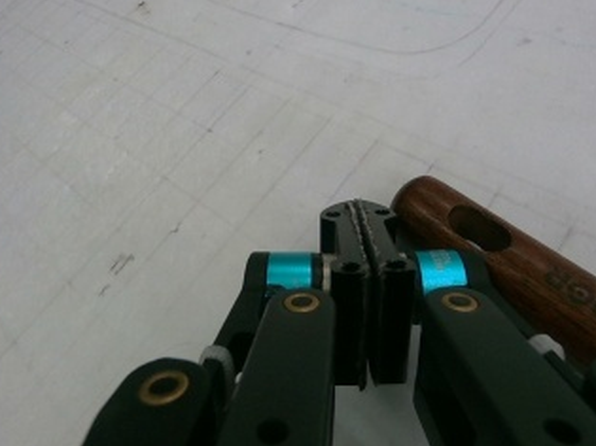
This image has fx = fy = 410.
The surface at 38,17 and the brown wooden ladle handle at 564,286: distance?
The Euclidean distance from the surface at 38,17 to the brown wooden ladle handle at 564,286 measures 27.5 cm.
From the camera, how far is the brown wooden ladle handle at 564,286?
The brown wooden ladle handle at 564,286 lies at roughly 7.4 cm from the camera.
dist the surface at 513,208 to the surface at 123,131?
A string stretched from the surface at 513,208 to the surface at 123,131 would measure 13.8 cm.
